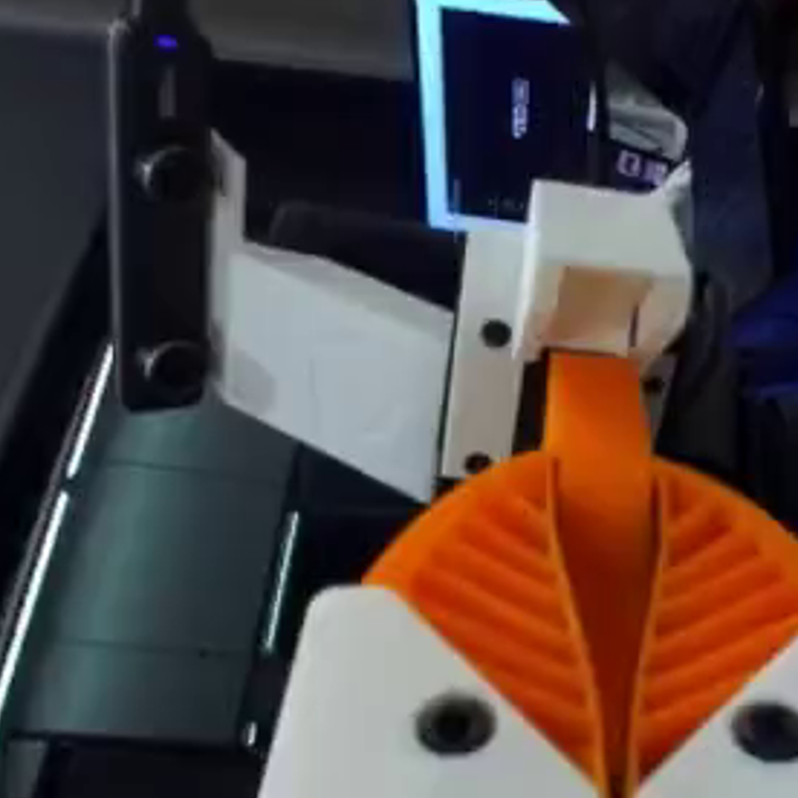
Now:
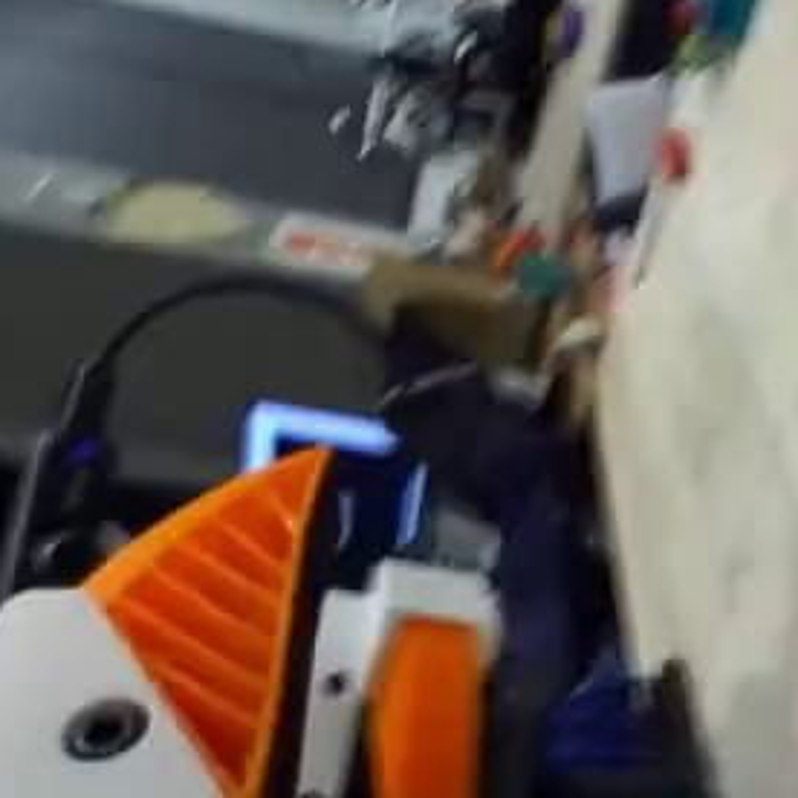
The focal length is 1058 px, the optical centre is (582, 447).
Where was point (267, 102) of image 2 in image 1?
out of view
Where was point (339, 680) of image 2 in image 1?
[499, 329]
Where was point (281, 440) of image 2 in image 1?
[449, 25]
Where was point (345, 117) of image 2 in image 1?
out of view
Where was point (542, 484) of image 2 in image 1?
[736, 59]
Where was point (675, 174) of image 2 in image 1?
out of view
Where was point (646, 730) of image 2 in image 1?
out of view
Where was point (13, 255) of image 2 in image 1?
out of view
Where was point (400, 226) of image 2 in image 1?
out of view
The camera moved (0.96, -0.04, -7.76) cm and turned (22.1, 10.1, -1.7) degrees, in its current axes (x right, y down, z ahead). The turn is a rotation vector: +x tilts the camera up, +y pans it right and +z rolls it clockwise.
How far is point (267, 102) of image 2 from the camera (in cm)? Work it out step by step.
Same point in image 1: out of view, so can't triangulate
Depth by eye: about 460.9 cm
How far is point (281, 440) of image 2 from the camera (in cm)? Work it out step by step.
Same point in image 1: (449, 25)
Lens distortion: small
Corrected for the turn = (449, 25) rotated by (-22.1, -10.1, 1.7) degrees = (275, 441)
Shift in x = 275 - 281 = -6 px, too small to triangulate
Depth by eye: about 223.4 cm
